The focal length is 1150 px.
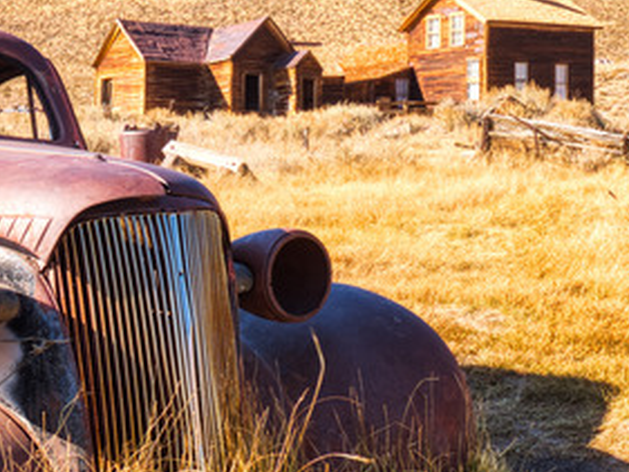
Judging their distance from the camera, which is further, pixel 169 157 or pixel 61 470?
pixel 169 157

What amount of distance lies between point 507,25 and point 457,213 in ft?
97.4

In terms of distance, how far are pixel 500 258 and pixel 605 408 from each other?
167 inches

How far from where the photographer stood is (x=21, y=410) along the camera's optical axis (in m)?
2.95

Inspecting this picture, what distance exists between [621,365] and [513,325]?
4.19ft

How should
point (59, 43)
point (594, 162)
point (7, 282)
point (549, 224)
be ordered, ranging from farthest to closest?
point (59, 43), point (594, 162), point (549, 224), point (7, 282)

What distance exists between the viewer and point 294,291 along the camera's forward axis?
360 cm

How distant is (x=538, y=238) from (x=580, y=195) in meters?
2.09

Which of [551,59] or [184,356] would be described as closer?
[184,356]

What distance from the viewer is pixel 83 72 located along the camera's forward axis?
59.1 meters

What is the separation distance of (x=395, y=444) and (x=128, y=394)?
3.90 ft

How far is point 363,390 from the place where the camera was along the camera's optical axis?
3889 mm

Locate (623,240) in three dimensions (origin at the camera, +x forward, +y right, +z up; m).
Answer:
(10.38, 2.69, -0.04)

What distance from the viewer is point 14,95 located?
4240 centimetres

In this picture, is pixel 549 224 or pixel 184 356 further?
pixel 549 224

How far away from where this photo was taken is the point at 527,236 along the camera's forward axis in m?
11.1

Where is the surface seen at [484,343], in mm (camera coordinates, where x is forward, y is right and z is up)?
(7540, 1086, -695)

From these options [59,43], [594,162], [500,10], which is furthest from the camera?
[59,43]

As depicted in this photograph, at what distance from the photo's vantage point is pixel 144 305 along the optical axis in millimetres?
3000

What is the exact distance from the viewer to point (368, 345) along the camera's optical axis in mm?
4043

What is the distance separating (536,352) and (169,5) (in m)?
69.8

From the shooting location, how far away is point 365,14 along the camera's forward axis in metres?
72.3

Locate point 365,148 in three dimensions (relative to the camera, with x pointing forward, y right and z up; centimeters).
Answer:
(2134, 92, 161)
